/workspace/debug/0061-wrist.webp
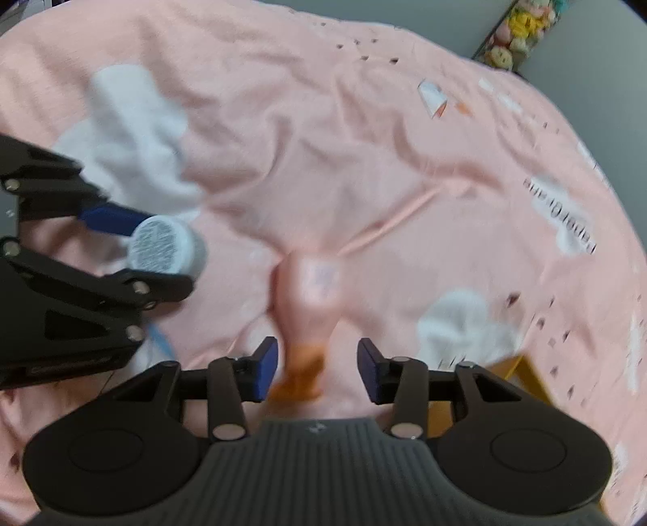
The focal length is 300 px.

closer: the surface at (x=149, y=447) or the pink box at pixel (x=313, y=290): surface at (x=149, y=447)
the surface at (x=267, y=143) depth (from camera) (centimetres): 20.3
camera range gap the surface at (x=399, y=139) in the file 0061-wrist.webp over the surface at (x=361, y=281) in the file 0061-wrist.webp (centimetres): 4.1
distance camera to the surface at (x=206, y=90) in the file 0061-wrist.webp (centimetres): 17.3
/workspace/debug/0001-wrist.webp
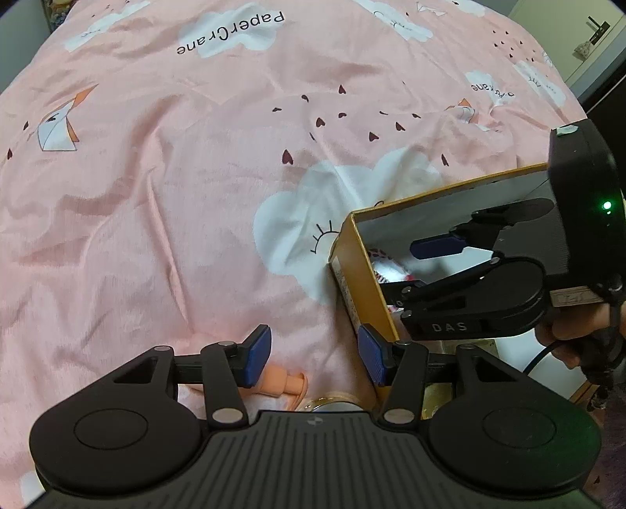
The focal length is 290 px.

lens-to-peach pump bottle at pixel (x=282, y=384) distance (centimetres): 21.6
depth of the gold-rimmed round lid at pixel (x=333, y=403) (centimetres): 22.5
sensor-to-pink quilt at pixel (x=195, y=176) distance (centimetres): 22.9
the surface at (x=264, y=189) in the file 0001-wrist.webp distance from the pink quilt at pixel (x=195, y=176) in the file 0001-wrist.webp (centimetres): 6.2
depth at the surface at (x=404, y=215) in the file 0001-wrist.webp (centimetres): 21.3
